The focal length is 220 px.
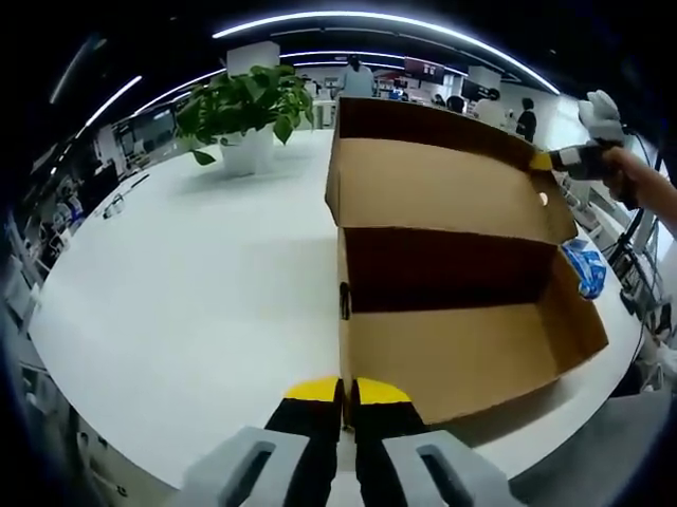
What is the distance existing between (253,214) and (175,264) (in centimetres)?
16.4

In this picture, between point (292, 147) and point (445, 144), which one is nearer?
point (445, 144)

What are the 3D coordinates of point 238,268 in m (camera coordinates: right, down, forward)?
(-0.149, -0.009, 0.275)

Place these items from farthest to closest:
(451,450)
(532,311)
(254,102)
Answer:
1. (254,102)
2. (532,311)
3. (451,450)

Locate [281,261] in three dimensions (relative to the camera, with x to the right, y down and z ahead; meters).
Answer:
(-0.089, -0.019, 0.286)

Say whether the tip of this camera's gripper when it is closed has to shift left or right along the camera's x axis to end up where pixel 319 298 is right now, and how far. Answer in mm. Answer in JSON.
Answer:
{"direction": "left", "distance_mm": 30}

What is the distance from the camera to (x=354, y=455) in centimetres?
14.0

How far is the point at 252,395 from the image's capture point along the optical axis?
0.171 metres

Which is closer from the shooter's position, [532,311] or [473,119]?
[473,119]

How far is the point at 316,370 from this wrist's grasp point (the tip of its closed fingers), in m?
0.083

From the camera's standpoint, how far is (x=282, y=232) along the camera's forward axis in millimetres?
327

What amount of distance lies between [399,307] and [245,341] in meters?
0.165

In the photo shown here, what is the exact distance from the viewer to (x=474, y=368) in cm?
17.9

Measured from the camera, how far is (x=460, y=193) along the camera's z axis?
0.212 metres

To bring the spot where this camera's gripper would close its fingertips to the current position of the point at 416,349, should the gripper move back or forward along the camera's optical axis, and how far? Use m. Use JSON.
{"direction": "forward", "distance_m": 0.073}

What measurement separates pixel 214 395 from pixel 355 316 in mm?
167

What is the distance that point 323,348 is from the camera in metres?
0.209

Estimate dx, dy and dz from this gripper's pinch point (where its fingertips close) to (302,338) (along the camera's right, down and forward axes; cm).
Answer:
(-4.4, 1.3, 9.0)

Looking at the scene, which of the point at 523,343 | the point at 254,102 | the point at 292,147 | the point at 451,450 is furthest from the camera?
the point at 292,147

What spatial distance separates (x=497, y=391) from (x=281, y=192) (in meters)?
0.475

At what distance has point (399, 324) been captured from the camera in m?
0.215

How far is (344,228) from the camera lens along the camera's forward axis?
0.185m

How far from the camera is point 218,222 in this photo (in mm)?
348

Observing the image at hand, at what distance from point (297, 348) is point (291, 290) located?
7.3 centimetres

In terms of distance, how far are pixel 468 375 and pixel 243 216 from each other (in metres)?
0.409

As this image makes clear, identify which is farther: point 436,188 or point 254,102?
point 254,102

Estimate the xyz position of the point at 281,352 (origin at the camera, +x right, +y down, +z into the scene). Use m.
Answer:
(-0.066, 0.075, 0.203)
